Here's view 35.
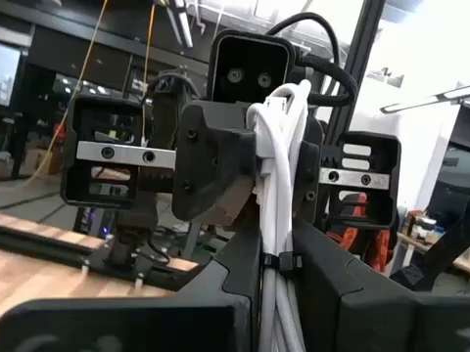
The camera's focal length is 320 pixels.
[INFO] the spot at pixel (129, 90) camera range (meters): 4.38
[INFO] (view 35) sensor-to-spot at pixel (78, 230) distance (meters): 2.46
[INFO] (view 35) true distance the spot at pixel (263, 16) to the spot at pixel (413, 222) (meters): 3.19
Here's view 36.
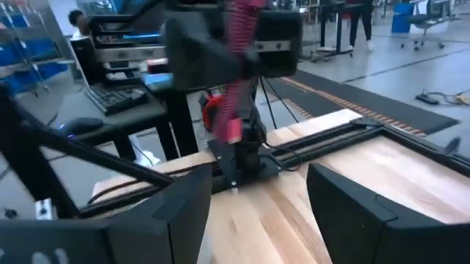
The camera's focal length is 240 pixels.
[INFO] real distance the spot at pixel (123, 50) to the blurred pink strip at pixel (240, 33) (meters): 0.10
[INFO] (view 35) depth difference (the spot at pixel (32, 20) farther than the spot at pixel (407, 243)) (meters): 0.62
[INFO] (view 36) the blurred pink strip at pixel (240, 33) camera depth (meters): 0.14
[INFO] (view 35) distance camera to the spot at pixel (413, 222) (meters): 3.73
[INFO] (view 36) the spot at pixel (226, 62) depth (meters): 0.16
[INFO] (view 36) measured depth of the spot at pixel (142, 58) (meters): 0.19
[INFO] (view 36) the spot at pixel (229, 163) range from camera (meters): 0.56
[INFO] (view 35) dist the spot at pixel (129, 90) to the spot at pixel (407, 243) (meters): 4.04
